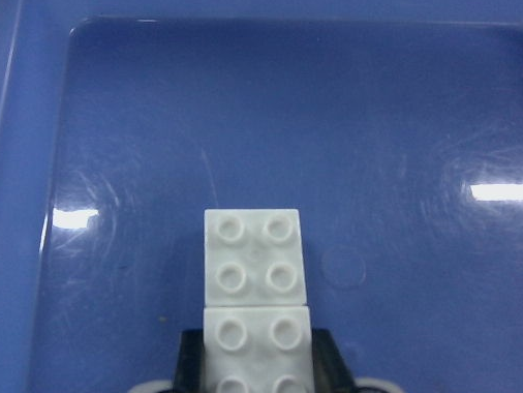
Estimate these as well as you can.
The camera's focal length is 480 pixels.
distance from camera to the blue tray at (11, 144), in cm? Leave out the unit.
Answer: 17
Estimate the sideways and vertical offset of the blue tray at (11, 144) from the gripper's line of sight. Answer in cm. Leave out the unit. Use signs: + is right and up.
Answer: (-9, +7)
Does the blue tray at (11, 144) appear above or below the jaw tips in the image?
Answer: above
